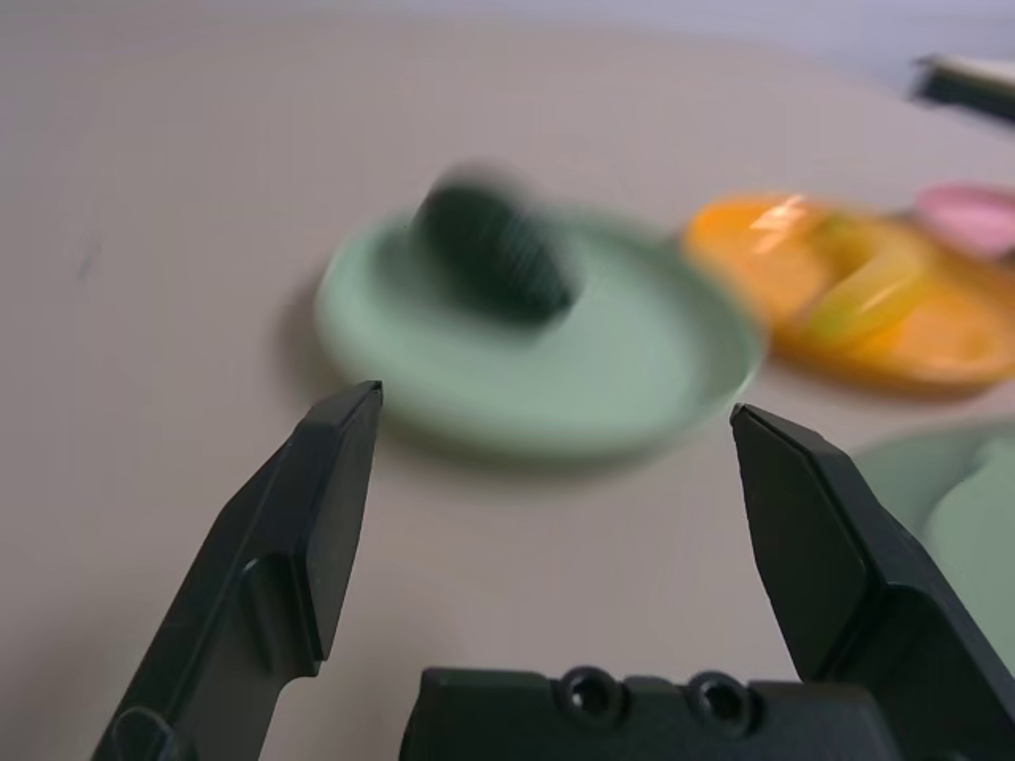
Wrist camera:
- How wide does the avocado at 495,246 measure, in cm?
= 5
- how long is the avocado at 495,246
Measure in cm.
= 8
